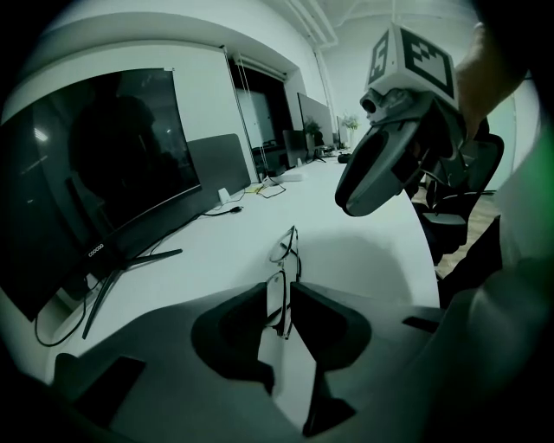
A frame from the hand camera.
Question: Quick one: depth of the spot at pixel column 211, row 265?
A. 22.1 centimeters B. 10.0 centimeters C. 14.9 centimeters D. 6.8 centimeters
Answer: A

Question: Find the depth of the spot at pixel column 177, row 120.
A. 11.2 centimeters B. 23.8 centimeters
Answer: B

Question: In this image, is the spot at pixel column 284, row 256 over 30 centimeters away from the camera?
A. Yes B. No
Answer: B

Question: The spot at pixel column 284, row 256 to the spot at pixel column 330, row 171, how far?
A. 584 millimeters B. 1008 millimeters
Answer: A

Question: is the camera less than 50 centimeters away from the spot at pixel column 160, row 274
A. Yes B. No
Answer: A

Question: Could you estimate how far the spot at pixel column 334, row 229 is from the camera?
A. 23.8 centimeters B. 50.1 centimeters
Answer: A

